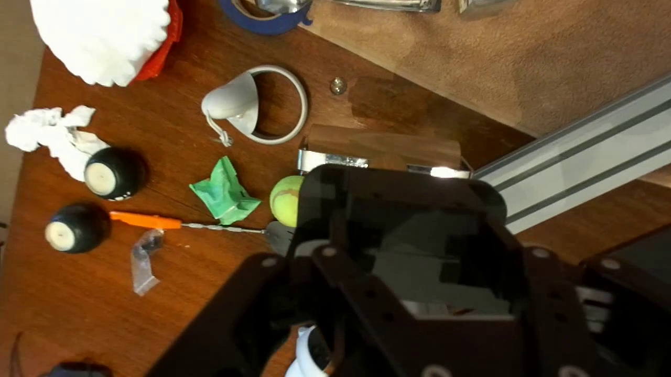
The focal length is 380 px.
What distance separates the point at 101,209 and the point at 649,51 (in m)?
0.703

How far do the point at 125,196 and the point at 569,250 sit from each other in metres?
0.565

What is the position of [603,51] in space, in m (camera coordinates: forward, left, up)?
(0.419, -0.288, 0.151)

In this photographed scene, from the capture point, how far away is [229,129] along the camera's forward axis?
19.42 inches

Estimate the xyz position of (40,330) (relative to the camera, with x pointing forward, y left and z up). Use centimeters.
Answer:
(61.7, 47.8, -22.6)

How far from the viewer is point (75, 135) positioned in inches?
19.88

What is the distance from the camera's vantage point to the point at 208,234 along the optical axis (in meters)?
0.535

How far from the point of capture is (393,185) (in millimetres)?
163

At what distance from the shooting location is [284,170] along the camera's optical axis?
499mm

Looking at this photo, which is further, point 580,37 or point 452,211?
point 580,37

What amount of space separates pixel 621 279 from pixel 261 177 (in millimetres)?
437

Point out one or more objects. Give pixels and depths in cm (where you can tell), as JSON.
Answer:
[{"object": "tennis ball", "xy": [287, 200], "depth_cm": 44.7}, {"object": "white ring controller", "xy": [278, 104]}]

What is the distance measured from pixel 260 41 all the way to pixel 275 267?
16.09 inches

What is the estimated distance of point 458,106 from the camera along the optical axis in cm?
45.5

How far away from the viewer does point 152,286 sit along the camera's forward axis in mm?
511

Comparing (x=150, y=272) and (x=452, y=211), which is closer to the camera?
(x=452, y=211)

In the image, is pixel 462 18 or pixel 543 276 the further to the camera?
pixel 462 18

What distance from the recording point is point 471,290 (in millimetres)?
157
